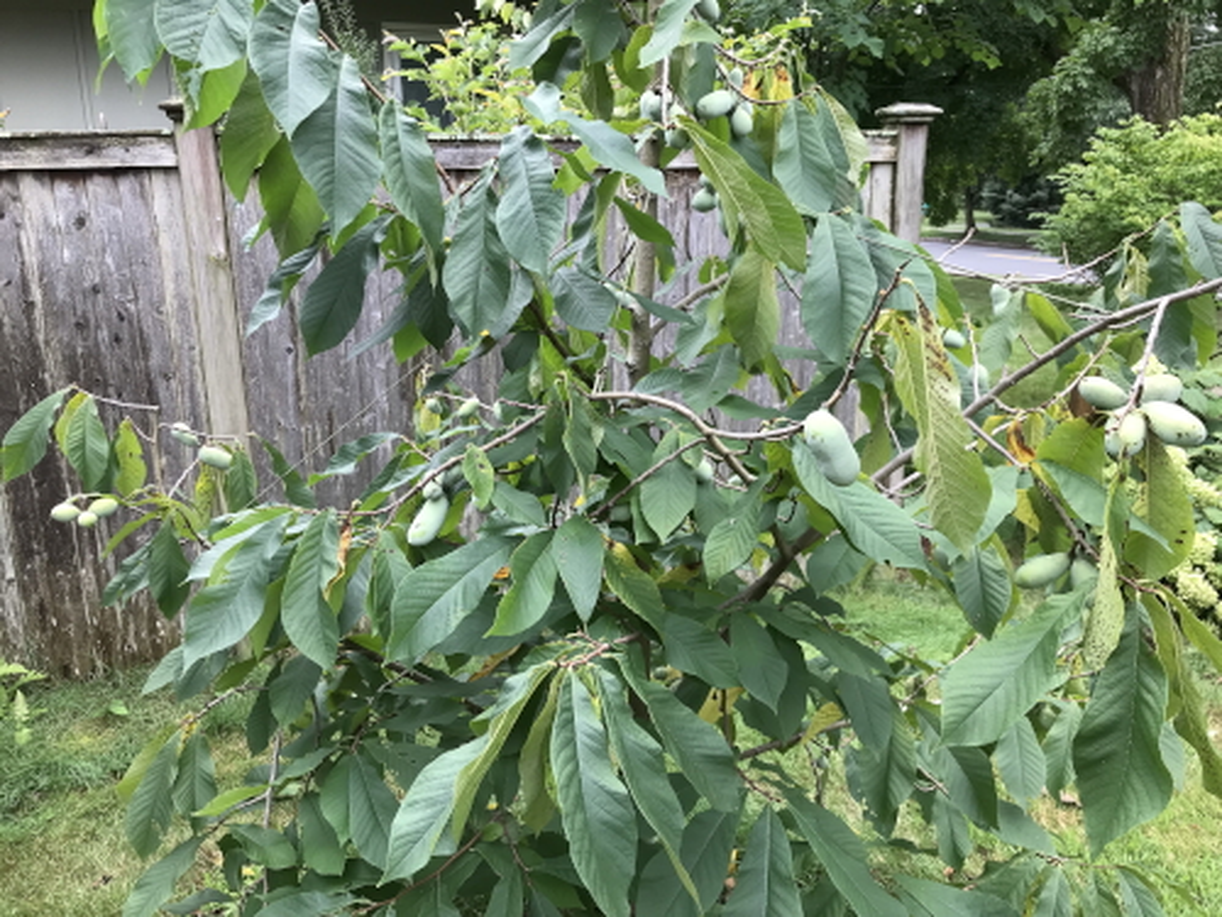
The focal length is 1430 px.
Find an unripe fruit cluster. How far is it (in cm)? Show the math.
Position in the image: (1145, 416)
Edges: (1079, 392), (1208, 434)
Size in pixels = sqrt((1208 - 1079)^2 + (434 - 392)^2) = 136 px
Actual size: about 14.9 cm
Depth = focal length * actual size / size in pixels = 1430 * 14.9 / 136 = 156.7 cm
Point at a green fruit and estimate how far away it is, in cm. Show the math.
Position in the image: (832, 448)
Edges: (812, 414), (851, 482)
Size in pixels = sqrt((851 - 812)^2 + (482 - 414)^2) = 78 px
Actual size: about 9.2 cm
Depth = focal length * actual size / size in pixels = 1430 * 9.2 / 78 = 168.7 cm
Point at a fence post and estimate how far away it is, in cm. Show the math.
Position in the image: (211, 275)
Edges: (179, 101), (233, 434)
Size in pixels = sqrt((233 - 179)^2 + (434 - 101)^2) = 337 px
Actual size: about 91.1 cm
Depth = focal length * actual size / size in pixels = 1430 * 91.1 / 337 = 386.6 cm
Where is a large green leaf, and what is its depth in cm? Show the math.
Position in the image: (1123, 742)
Edges: (1110, 842), (1135, 607)
Size in pixels = sqrt((1135 - 1110)^2 + (842 - 607)^2) = 236 px
Actual size: about 26.0 cm
Depth = focal length * actual size / size in pixels = 1430 * 26.0 / 236 = 157.5 cm
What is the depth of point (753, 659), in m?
1.943
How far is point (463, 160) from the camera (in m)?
3.890
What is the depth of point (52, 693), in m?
4.038
